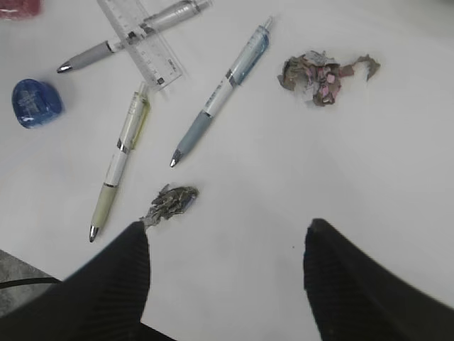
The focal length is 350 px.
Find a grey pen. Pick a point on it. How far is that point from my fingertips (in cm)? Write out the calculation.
Where the fingertips would meet: at (225, 230), depth: about 12.1 cm
Grey pen: at (257, 44), depth: about 28.5 cm
Forward = object depth - fingertip depth = 28.5 - 12.1 = 16.4 cm
Right of the fingertips: about 2.5 cm
Down from the fingertips: about -11.8 cm
Straight-line distance = sqrt(forward^2 + right^2 + down^2) = sqrt(16.4^2 + 2.5^2 + (-11.8)^2) = 20.4 cm
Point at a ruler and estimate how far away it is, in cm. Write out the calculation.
Position in the image: (149, 51)
Edge pixels: (125, 47), (153, 30)
Apparent size = sqrt((153 - 125)^2 + (47 - 30)^2) = 33 px
Real size: about 2.8 cm
Distance = focal length * real size / apparent size = 350 * 2.8 / 33 = 29.7 cm
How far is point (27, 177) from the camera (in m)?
0.330
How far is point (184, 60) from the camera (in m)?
0.303
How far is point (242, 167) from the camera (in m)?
0.297
